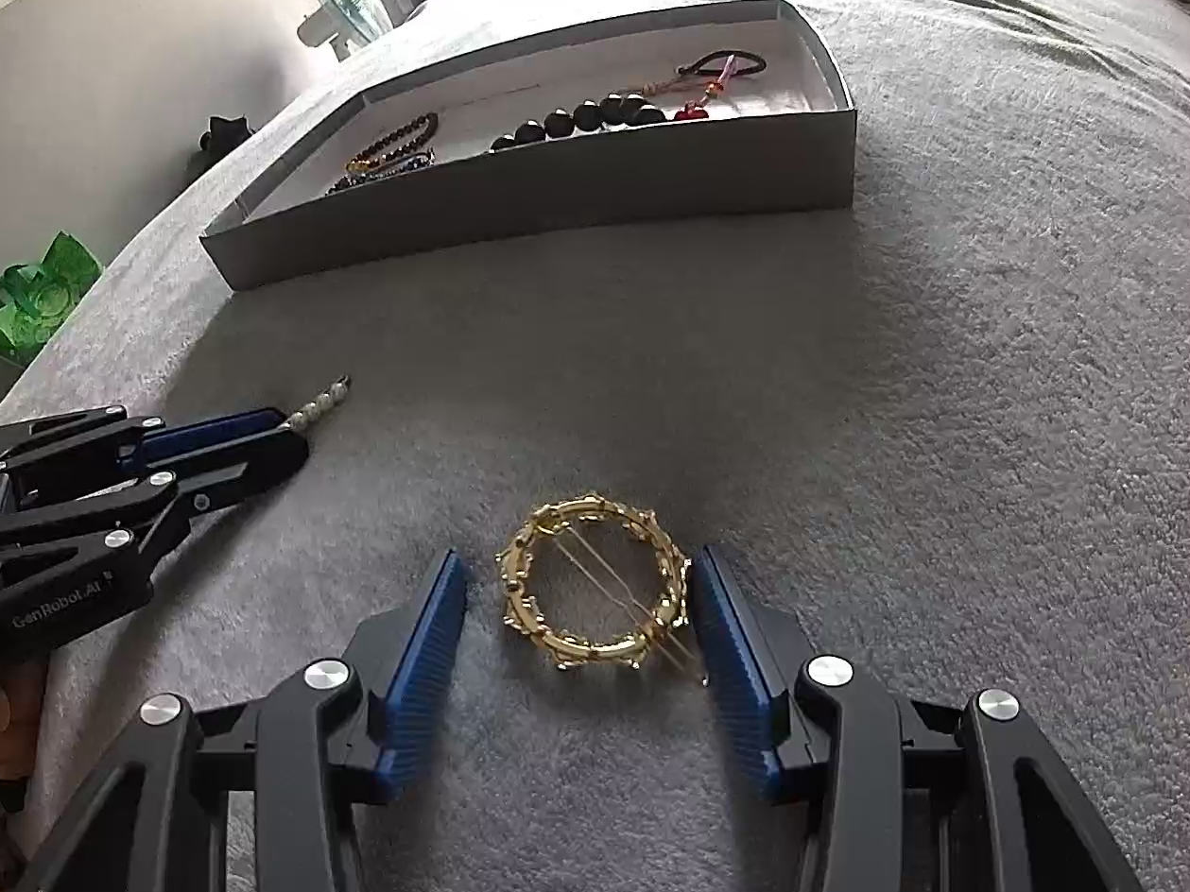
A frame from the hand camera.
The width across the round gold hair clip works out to 3.5cm.
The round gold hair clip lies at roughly 12.1cm from the camera.
